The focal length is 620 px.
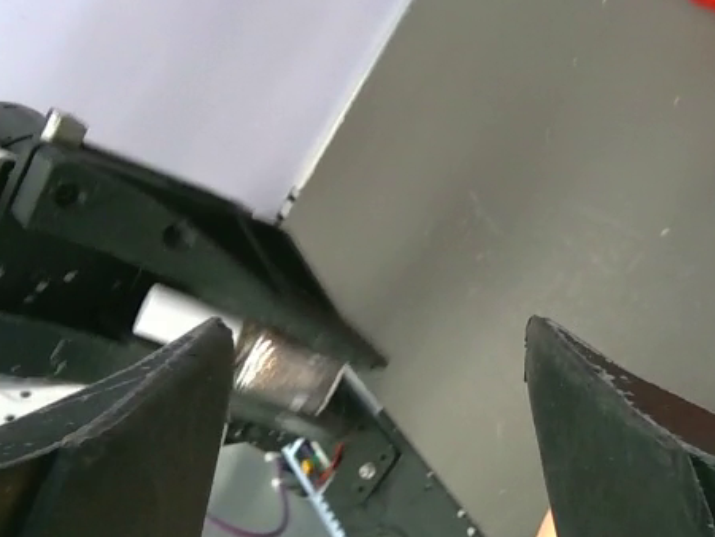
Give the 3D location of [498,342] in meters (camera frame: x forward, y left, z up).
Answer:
(0.542, -0.124, -0.065)

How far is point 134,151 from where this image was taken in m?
0.72

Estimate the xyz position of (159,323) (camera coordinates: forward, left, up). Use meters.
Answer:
(0.205, 0.063, -0.018)

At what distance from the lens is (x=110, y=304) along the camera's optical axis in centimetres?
21.5

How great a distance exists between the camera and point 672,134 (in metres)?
0.47

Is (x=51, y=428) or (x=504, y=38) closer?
(x=51, y=428)

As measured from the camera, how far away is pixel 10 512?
0.06m

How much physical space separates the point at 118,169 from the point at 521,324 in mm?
409

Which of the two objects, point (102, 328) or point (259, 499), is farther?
point (259, 499)

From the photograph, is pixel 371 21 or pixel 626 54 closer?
pixel 626 54

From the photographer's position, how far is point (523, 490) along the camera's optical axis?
500 millimetres

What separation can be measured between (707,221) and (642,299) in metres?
0.07

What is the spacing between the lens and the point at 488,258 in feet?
1.86

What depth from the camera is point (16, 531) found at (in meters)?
0.07

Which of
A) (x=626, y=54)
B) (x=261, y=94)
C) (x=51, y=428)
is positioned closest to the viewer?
(x=51, y=428)

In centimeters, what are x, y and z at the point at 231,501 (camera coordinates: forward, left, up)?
(74.1, 14.5, -27.0)

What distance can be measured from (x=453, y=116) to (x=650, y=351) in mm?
305

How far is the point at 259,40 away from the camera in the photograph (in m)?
0.72

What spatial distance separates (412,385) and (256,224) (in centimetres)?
39.0

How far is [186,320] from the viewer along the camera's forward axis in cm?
20.6

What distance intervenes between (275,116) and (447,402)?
0.42 metres

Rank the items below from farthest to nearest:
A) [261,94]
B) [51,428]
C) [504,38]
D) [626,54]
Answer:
[261,94] > [504,38] > [626,54] > [51,428]

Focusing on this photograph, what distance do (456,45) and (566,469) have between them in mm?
602
